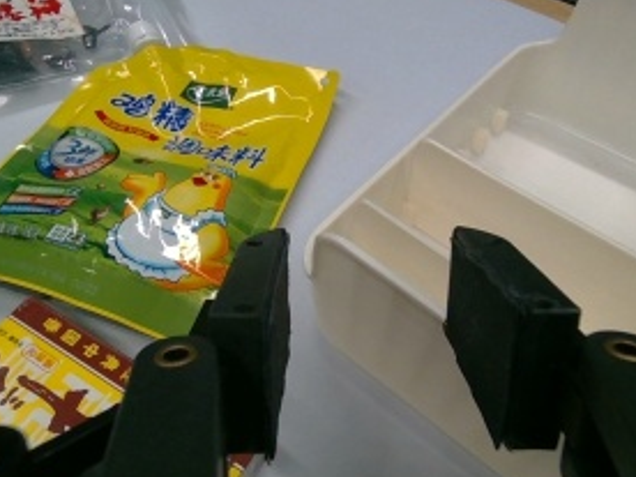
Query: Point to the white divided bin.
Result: column 621, row 187
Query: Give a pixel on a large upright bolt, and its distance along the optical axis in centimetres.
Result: not in view
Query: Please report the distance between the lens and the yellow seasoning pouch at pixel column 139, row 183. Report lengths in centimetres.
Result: 25.8cm
